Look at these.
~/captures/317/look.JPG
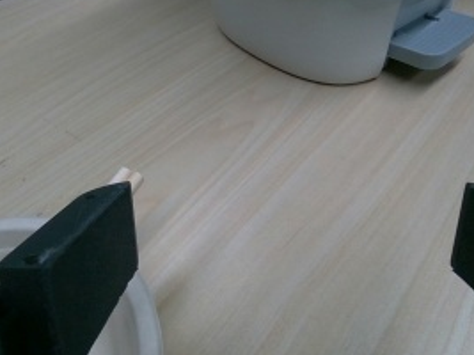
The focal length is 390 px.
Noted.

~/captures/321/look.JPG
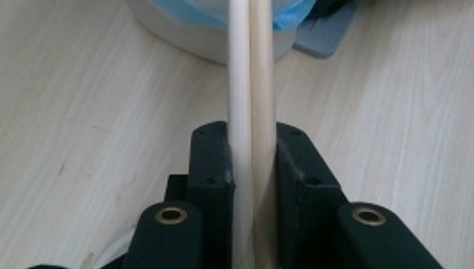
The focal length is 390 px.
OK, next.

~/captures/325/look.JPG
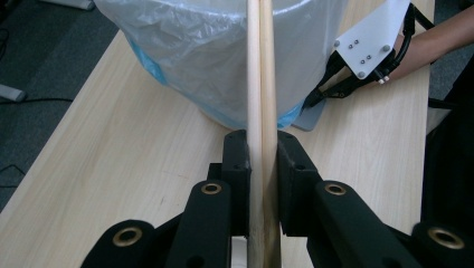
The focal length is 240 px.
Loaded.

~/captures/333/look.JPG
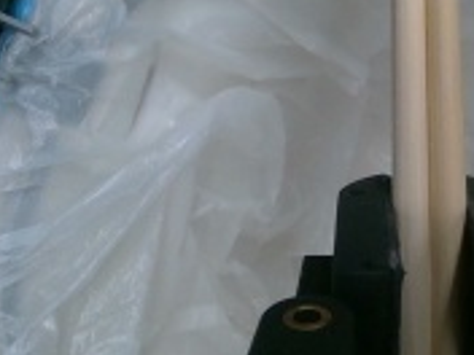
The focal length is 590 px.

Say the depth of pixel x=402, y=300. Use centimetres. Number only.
8.7
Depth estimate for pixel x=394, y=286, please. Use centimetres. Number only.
7.5
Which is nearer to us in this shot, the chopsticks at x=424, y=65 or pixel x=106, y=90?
chopsticks at x=424, y=65
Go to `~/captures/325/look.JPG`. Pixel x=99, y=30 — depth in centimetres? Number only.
149.9
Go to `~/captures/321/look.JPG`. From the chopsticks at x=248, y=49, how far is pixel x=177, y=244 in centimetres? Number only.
5.7
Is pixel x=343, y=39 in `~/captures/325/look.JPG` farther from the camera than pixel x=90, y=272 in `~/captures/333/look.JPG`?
Yes.
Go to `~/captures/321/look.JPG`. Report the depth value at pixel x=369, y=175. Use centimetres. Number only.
30.9
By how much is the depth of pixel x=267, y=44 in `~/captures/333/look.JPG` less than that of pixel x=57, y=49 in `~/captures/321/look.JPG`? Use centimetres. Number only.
12.9
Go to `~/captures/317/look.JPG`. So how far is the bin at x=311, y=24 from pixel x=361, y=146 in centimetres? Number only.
8.5
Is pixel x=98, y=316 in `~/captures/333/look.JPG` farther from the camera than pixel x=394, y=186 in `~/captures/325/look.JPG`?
No.
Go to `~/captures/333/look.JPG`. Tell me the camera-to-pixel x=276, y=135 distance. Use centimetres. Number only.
25.8
